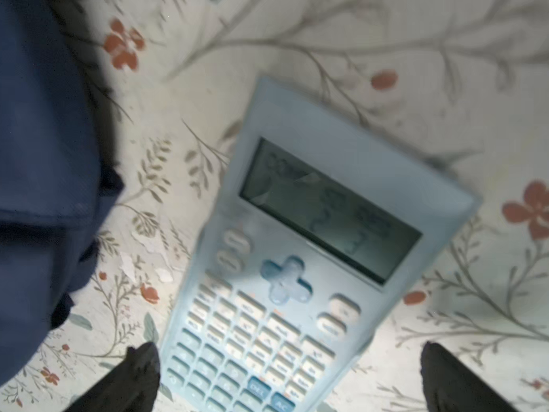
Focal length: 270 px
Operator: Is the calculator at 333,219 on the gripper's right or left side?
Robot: right
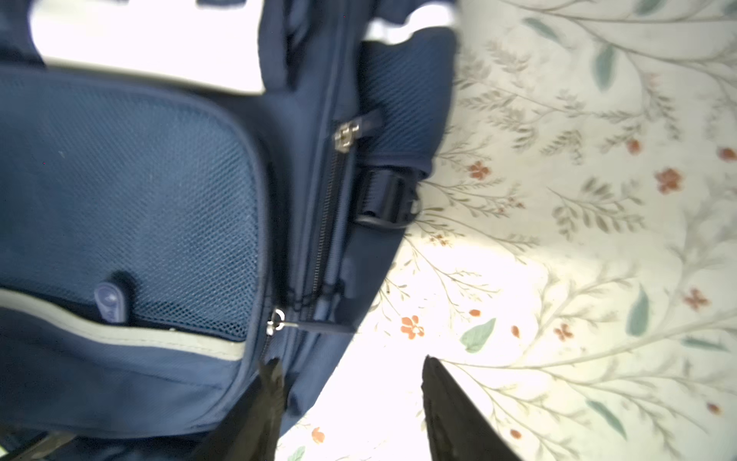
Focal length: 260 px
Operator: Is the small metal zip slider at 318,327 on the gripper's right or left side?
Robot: left
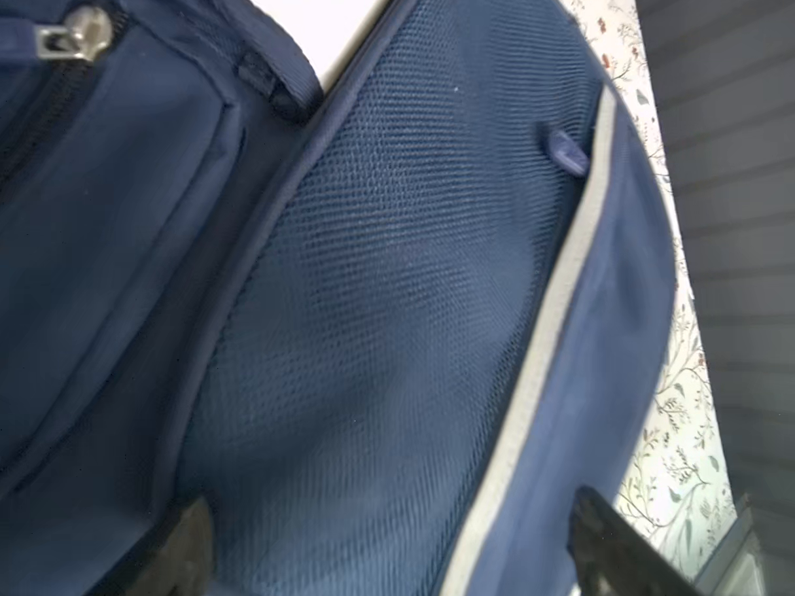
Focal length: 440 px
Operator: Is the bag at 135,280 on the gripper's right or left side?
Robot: left
